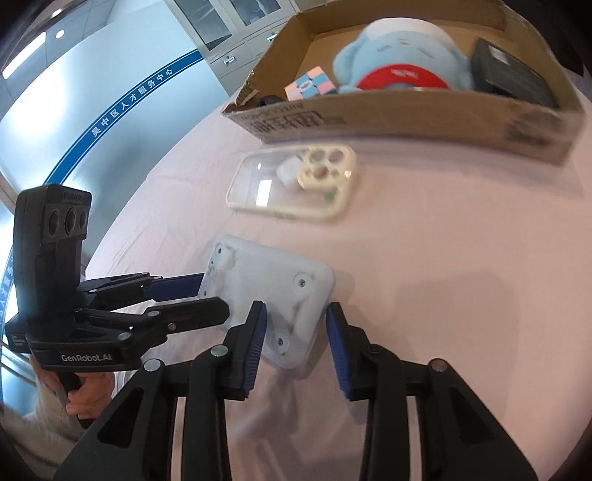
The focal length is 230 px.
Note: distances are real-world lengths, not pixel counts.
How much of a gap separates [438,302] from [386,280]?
0.035 metres

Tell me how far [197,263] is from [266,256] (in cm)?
11.5

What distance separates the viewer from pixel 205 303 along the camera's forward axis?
13.2 cm

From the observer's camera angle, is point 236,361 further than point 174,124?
No

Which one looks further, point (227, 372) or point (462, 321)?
point (462, 321)

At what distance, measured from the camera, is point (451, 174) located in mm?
143

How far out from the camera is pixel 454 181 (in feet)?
0.453

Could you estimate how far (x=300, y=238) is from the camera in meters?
0.171

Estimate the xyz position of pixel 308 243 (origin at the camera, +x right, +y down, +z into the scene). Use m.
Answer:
(0.010, 0.000, 0.166)

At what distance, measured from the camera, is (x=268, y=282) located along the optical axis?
127 millimetres

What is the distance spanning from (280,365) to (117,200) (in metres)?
1.413

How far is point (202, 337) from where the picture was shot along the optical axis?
0.155 metres

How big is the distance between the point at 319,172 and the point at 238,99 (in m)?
0.168

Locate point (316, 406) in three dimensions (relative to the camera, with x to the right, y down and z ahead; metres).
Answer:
(0.012, 0.088, 0.099)

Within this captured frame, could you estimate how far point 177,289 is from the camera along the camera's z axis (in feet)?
0.514

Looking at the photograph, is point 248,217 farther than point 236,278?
Yes

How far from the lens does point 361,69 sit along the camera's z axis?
0.151 metres

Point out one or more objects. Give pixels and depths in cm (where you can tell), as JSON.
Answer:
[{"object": "blue plush toy", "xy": [403, 59]}, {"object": "plate", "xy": [269, 292], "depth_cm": 12.6}, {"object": "black box", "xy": [514, 75]}, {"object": "carton", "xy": [407, 118], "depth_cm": 15.3}]
